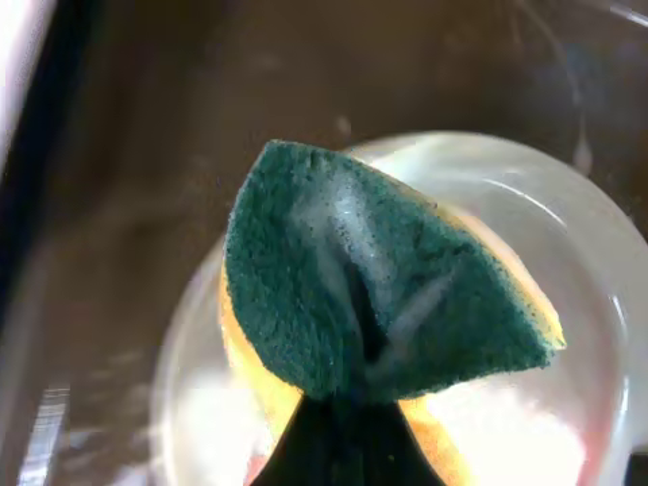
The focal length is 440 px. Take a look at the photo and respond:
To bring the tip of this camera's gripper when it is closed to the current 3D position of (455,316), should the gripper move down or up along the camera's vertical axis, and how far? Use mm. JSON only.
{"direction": "up", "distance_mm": 21}

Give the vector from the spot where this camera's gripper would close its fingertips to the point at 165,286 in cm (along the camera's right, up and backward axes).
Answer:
(-6.2, 1.8, -6.5)

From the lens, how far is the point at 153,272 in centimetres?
15.9

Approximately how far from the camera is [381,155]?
0.162 m

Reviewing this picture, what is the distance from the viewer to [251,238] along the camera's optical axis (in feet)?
0.272

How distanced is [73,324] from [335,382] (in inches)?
4.64

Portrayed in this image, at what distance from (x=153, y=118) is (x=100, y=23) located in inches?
1.30

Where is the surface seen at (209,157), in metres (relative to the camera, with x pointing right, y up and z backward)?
(-0.041, 0.031, -0.161)

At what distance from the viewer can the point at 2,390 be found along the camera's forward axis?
0.147 m

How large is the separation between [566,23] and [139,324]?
20.7 cm

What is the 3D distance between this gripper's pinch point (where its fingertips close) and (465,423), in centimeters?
9.9

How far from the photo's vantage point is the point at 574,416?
0.579ft

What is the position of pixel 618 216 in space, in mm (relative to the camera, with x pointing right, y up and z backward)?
(122, 11, -173)

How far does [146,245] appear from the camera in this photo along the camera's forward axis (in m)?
0.159

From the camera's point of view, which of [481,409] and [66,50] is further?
[481,409]

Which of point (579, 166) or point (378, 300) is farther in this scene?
point (579, 166)

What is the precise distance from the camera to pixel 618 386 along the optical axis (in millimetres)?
179

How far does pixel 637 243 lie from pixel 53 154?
22.4 centimetres

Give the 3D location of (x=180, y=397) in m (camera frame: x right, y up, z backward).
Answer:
(-0.052, -0.056, -0.161)

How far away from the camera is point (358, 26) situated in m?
0.167

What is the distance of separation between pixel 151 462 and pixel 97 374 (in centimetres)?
3.7

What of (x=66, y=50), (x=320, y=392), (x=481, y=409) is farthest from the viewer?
(x=481, y=409)

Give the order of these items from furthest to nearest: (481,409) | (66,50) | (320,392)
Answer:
(481,409)
(66,50)
(320,392)

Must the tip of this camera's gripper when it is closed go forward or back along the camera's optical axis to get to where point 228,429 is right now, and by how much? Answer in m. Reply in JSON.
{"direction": "forward", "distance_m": 0.068}

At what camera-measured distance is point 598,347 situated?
17.7 cm

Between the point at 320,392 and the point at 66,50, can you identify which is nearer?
the point at 320,392

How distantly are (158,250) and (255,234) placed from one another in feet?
0.294
